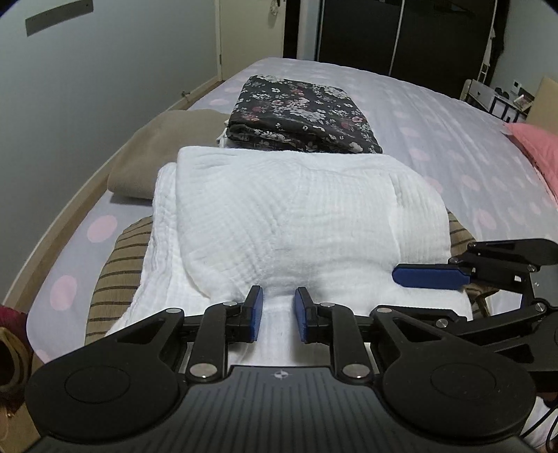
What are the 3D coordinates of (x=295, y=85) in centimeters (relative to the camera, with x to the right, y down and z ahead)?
(2.9, -29.4, 45.5)

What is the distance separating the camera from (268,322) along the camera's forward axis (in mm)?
134

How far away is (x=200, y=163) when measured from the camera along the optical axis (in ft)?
0.587

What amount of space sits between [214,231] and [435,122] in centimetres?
101.1

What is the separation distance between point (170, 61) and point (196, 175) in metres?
1.756

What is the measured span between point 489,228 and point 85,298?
2.714 ft

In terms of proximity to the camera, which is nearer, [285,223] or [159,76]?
[285,223]

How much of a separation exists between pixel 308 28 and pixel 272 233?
84.32 inches

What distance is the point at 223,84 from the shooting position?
87.8 cm

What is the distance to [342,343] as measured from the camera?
7.3 centimetres

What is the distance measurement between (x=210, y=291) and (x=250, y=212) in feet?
0.173

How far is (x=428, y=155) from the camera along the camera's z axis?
633mm

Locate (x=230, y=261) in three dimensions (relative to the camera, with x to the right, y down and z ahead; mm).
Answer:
(-29, 16, 144)

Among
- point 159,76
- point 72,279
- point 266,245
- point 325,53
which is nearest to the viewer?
point 266,245

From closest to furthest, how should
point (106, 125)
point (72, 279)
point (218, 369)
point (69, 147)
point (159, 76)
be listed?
point (218, 369), point (72, 279), point (69, 147), point (106, 125), point (159, 76)

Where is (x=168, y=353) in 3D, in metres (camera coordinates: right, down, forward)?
(-0.036, 0.038, 0.070)

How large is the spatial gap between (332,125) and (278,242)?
28.6cm

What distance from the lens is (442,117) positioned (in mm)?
852

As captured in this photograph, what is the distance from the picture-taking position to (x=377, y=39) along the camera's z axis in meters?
1.518

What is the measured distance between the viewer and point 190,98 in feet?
5.602

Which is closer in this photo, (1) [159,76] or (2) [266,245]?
(2) [266,245]

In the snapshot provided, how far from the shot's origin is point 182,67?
1.488 metres

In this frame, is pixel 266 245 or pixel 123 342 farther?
pixel 266 245
